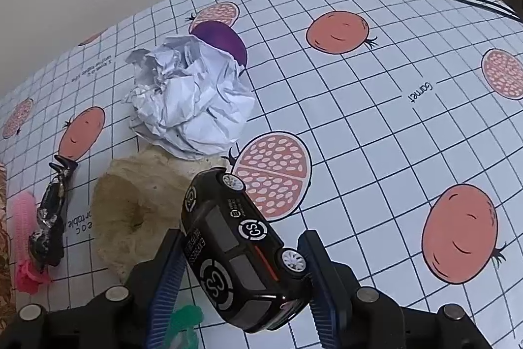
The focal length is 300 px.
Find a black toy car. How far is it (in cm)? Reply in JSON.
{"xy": [241, 253], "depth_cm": 9.7}
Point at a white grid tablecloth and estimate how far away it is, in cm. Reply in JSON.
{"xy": [406, 155], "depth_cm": 19.9}
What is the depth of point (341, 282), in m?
0.079
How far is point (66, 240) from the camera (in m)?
0.240
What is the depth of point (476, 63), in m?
0.217
